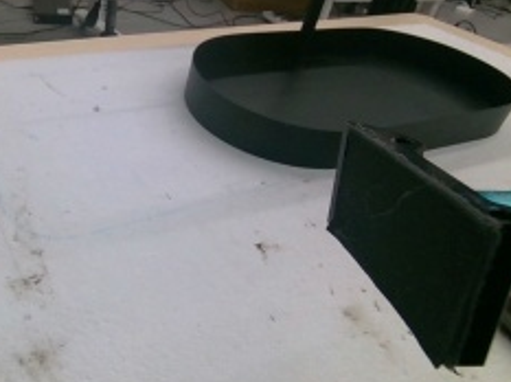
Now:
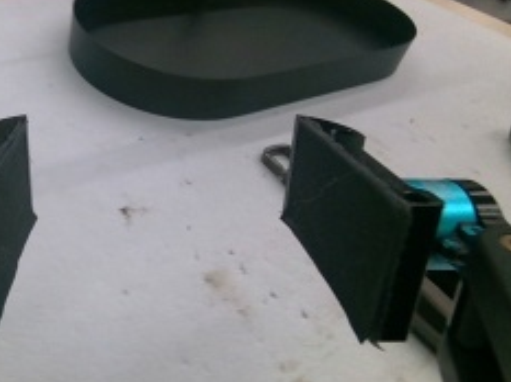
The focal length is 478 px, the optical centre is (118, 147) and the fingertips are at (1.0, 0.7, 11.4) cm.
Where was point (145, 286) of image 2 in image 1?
[289, 314]
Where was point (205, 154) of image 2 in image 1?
[323, 200]
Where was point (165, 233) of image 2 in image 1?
[300, 269]
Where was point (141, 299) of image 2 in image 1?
[287, 326]
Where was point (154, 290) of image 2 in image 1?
[297, 319]
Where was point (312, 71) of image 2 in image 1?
[421, 127]
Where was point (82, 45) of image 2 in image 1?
[202, 94]
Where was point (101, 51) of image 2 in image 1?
[221, 101]
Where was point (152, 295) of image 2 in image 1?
[296, 323]
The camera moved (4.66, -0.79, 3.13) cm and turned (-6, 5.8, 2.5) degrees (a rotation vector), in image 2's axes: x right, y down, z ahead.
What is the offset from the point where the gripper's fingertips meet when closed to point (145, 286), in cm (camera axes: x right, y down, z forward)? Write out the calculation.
Match in image 1: (289, 314)
Lens distortion: small
Without the rotation = (289, 314) rotated by (6, -5.8, -2.5) degrees = (238, 249)
Disparity in x = 238 - 145 = 93 px
Pixels from centre = 238 - 118 = 120 px
Depth = (focal length * move right - pixels from centre * move ahead) / disparity = (478 * 4.66 - 120 * 3.13) / 93 = (2227.48 - 375.6) / 93 = 1851.88 / 93 = 19.9 cm
Right of the camera = (x - centre x) * depth / focal length = (145 - 118) * 19.9 / 478 = 1.1 cm
Down from the camera = (y - centre y) * depth / focal length = (286 - 147) * 19.9 / 478 = 5.8 cm
From the fingertips = (right, down, depth) - fingertips = (1.1, 5.8, 19.9) - (1.0, 0.7, 11.4) = (0.1, 5.1, 8.5) cm
Between the fingers? no
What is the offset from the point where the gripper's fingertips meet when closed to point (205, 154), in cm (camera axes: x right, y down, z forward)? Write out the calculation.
Match in image 1: (323, 200)
Lens distortion: small
Without the rotation = (323, 200) rotated by (6, -5.8, -2.5) degrees = (268, 141)
Disparity in x = 268 - 205 = 63 px
Pixels from centre = 268 - 118 = 150 px
Depth = (focal length * move right - pixels from centre * move ahead) / disparity = (478 * 4.66 - 150 * 3.13) / 63 = (2227.48 - 469.5) / 63 = 1757.98 / 63 = 27.9 cm
Right of the camera = (x - centre x) * depth / focal length = (205 - 118) * 27.9 / 478 = 5.1 cm
Down from the camera = (y - centre y) * depth / focal length = (154 - 147) * 27.9 / 478 = 0.4 cm
From the fingertips = (right, down, depth) - fingertips = (5.1, 0.4, 27.9) - (1.0, 0.7, 11.4) = (4.1, -0.3, 16.5) cm
Between the fingers? no
